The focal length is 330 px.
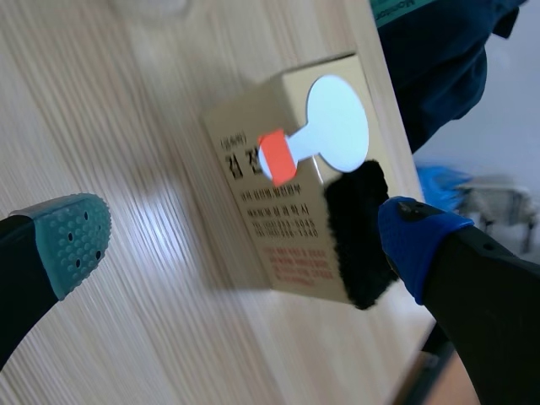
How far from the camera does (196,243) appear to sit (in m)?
0.278

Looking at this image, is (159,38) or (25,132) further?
(159,38)

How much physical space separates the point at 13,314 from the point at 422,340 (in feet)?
1.855

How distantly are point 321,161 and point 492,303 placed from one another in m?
0.164

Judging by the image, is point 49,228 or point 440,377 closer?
point 49,228

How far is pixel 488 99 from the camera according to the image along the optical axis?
1.320 m

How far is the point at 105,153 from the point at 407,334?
473 millimetres

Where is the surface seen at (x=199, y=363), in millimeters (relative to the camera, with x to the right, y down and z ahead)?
(-63, 135, 272)

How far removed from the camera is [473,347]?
0.074 metres

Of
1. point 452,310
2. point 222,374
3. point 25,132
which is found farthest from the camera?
point 222,374

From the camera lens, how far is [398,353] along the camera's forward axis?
0.470m

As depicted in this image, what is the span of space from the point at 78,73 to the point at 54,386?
8.12 inches

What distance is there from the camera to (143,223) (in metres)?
0.250

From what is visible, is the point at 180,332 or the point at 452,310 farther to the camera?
the point at 180,332

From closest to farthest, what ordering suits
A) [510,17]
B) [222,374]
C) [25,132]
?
[25,132] → [222,374] → [510,17]

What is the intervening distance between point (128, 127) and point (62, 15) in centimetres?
8.3

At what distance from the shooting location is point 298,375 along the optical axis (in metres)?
0.344

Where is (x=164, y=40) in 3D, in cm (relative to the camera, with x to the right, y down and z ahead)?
(-9.0, -13.1, 26.8)

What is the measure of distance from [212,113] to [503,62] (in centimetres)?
130.6

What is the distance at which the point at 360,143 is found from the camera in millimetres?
255

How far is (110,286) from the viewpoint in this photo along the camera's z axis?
231 millimetres

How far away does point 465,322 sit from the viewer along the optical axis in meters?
0.076

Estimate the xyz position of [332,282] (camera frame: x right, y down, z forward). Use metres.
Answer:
(0.043, 0.062, 0.252)
